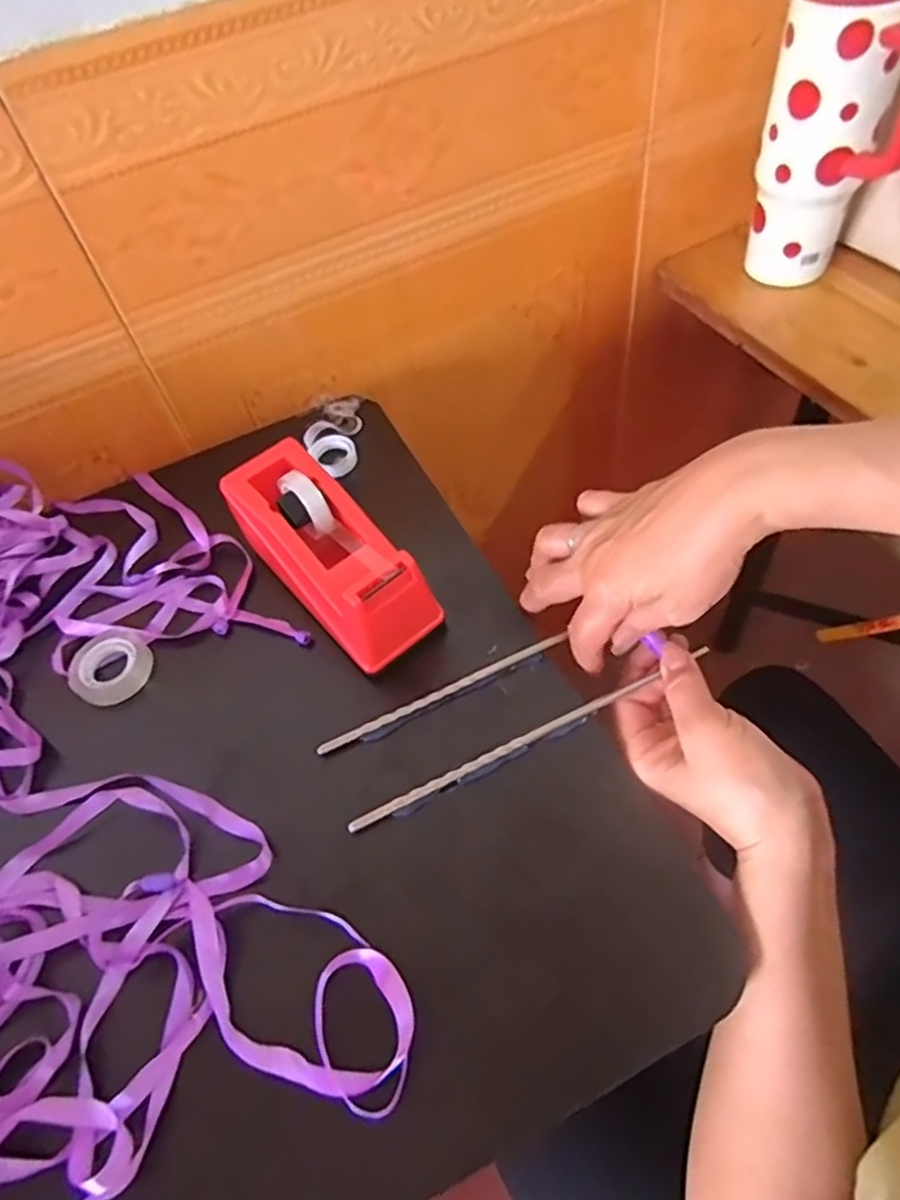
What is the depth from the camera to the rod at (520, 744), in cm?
38.2
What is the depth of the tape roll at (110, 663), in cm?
44.2
